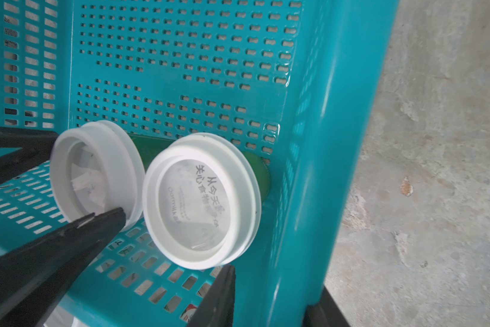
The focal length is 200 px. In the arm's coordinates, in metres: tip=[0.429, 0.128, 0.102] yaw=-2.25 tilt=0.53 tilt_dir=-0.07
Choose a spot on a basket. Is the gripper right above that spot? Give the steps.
Basket: pixel (244, 55)
Going straight down, the gripper lands at: (299, 214)
Gap right in the image ≈ -0.051 m
Gap up in the image ≈ 0.132 m
Image right, in the arm's axes = (cos(yaw), sin(yaw)) = (cos(-2.25), sin(-2.25)) = (-0.628, -0.778)
Image up, in the arm's axes = (-sin(yaw), cos(yaw)) = (0.778, -0.628)
Move = gap right × image right + gap up × image up = -0.051 × (-0.628, -0.778) + 0.132 × (0.778, -0.628) = (0.135, -0.043) m
Target = tip + move = (0.429, 0.128) + (0.135, -0.043) = (0.564, 0.085) m
Length of the move = √(0.135² + (-0.043)²) = 0.142 m
Lined up (within 0.02 m)? 0.142 ≥ 0.02, so no
